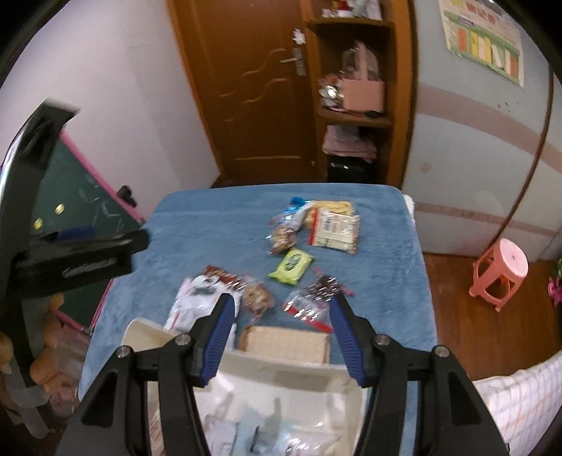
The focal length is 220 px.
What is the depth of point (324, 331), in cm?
28.4
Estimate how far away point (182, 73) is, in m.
1.031
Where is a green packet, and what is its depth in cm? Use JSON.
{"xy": [291, 263], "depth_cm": 35.0}
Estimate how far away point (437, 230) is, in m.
0.908
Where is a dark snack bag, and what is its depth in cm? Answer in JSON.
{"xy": [321, 289], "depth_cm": 31.8}
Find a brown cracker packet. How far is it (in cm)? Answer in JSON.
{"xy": [286, 342], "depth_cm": 27.0}
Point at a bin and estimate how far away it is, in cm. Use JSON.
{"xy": [281, 382], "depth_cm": 24.4}
